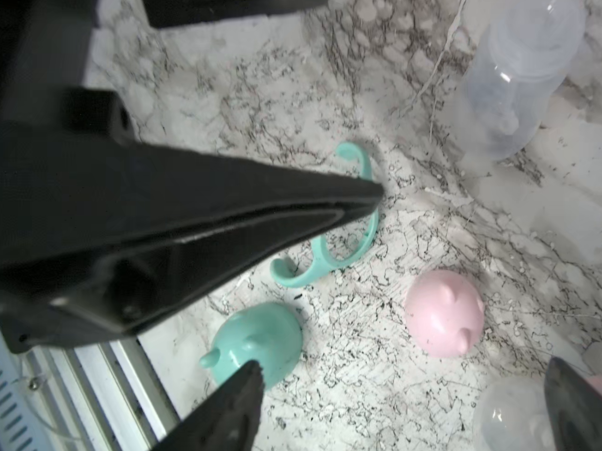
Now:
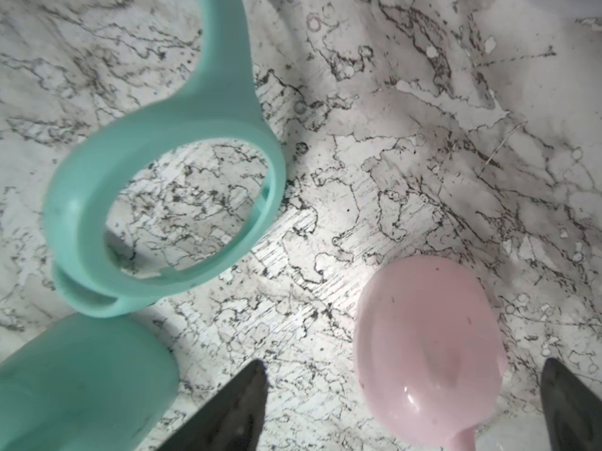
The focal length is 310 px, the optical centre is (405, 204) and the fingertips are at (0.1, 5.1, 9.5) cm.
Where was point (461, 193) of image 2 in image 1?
[456, 236]
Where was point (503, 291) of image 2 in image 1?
[485, 291]
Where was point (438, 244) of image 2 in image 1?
[447, 262]
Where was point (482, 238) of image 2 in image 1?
[469, 259]
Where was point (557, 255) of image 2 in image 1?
[511, 269]
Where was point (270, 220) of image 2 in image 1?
[366, 249]
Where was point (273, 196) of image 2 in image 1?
[370, 235]
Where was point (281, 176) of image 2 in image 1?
[375, 224]
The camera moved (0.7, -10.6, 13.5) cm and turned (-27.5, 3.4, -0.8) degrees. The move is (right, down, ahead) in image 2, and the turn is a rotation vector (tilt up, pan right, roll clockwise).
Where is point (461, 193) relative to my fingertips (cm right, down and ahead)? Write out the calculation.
In image 1: (456, 236)
Lens distortion: small
With the camera's turn undone = (456, 236) rotated by (27.5, -3.4, 0.8) degrees = (440, 82)
Disparity in y = 82 - 193 = -111 px
Pixels from centre = 82 - 204 = -122 px
Depth = (focal length · move down - pixels from centre · move ahead) / disparity = (310 · (-10.6) - (-122) · 13.5) / (-111) = (-3286 - (-1647)) / (-111) = -1639 / (-111) = 14.8 cm
Right of the camera = (x - centre x) · depth / focal length = (461 - 405) · 14.8 / 310 = 2.7 cm
Down from the camera = (y - centre y) · depth / focal length = (193 - 204) · 14.8 / 310 = -0.5 cm
From the fingertips = (right, down, depth) - fingertips = (2.7, -0.5, 14.8) - (0.1, 5.1, 9.5) = (2.6, -5.6, 5.3) cm
Is that point where the fingertips would close? no
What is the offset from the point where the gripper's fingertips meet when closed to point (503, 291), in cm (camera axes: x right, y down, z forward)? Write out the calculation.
In image 1: (485, 291)
Lens distortion: small
With the camera's turn undone = (485, 291) rotated by (27.5, -3.4, 0.8) degrees = (464, 140)
Disparity in y = 140 - 291 = -151 px
Pixels from centre = 140 - 204 = -64 px
Depth = (focal length · move down - pixels from centre · move ahead) / disparity = (310 · (-10.6) - (-64) · 13.5) / (-151) = (-3286 - (-864)) / (-151) = -2422 / (-151) = 16.0 cm
Right of the camera ≈ 5.1 cm
Down from the camera ≈ 4.2 cm
From the fingertips = (right, down, depth) - fingertips = (5.1, 4.2, 16.0) - (0.1, 5.1, 9.5) = (5.0, -0.9, 6.5) cm
Is that point where the fingertips would close? no
